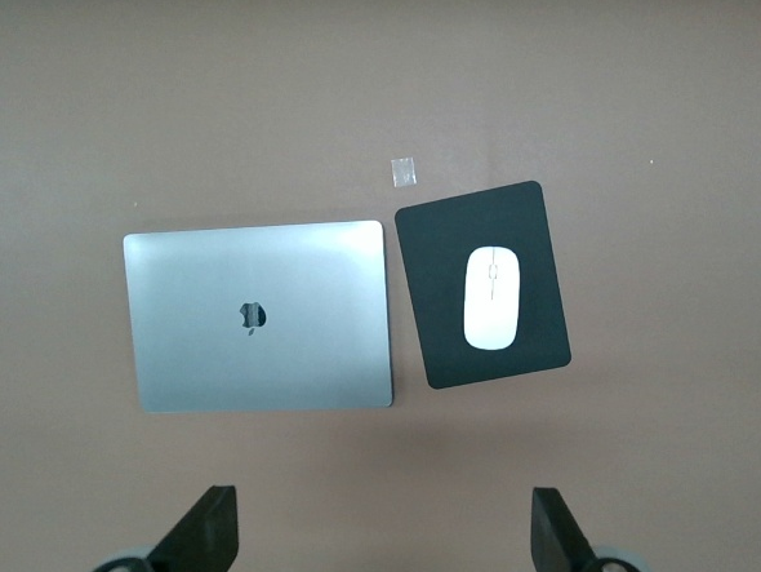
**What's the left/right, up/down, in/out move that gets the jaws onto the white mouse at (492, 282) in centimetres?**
9.2 cm right, 5.9 cm up and 39.4 cm forward in the gripper frame.

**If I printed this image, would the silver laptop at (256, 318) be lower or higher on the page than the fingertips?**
The silver laptop at (256, 318) is higher in the image.

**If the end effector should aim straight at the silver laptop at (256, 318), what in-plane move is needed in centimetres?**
Move 17.3 cm left and 1.8 cm up to align with the silver laptop at (256, 318).

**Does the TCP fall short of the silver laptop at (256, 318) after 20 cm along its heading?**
yes

